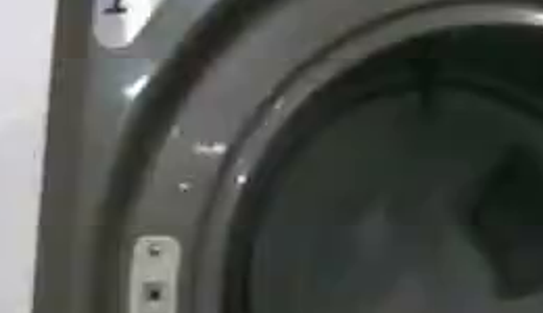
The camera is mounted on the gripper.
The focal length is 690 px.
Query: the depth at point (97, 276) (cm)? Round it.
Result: ~13 cm
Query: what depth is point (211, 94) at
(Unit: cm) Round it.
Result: ~14 cm
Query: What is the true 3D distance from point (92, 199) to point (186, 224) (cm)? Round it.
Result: ~2 cm
